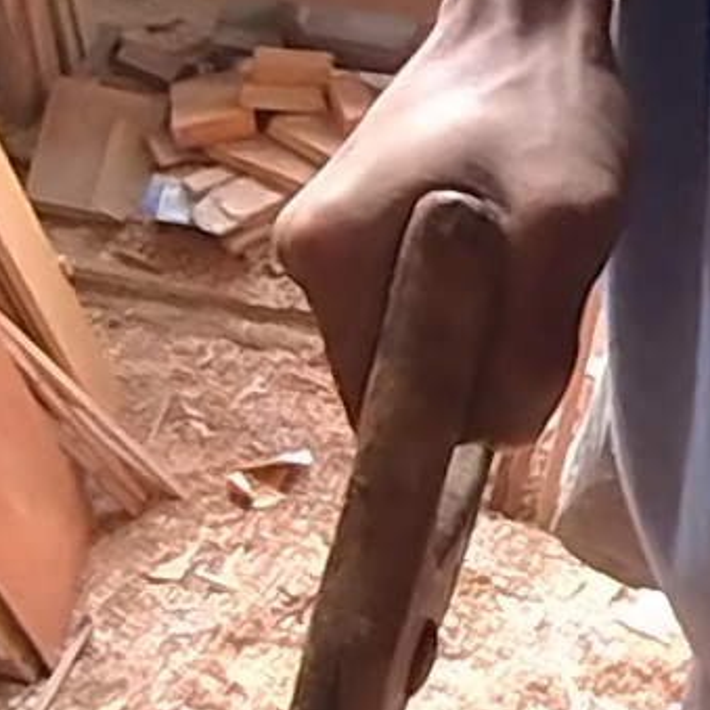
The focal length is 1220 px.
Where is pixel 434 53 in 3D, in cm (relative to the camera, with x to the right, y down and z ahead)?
(1.8, -7.0, 29.0)

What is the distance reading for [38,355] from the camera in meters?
1.363

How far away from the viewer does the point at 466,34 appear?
11.33 inches

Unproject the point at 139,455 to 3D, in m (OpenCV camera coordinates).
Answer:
(-0.273, 0.127, 1.528)

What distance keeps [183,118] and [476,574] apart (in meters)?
0.741

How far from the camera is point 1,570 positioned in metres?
1.234

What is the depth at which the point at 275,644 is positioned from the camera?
51.79 inches

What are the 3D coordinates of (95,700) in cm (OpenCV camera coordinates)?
(-27.7, 36.8, 127.8)

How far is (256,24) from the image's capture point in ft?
5.419

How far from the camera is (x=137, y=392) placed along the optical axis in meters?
1.631

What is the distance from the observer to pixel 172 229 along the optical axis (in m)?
1.698

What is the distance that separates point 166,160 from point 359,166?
144.3 cm

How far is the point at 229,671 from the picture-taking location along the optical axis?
1.282 m

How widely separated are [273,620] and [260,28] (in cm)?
79.7

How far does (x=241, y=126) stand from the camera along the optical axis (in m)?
1.643

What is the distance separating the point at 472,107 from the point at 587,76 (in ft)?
0.086
